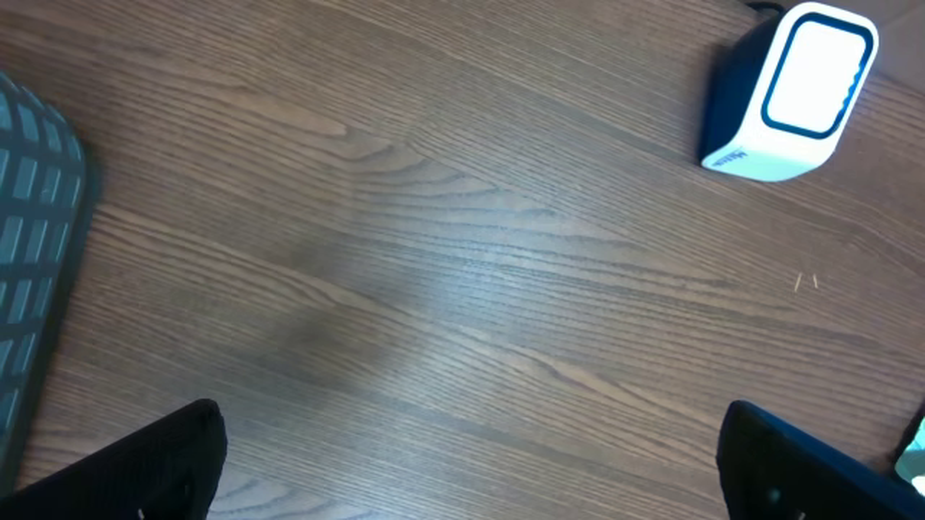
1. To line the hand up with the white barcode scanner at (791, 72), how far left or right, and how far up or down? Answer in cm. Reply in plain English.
Go 25.2 centimetres right and 4.5 centimetres up.
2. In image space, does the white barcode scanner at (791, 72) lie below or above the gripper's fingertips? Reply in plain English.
In the shot, the white barcode scanner at (791, 72) is above the gripper's fingertips.
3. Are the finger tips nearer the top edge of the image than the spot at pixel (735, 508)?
Yes.
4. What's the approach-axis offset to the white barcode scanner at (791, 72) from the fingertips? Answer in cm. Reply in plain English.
31.6 centimetres or so.
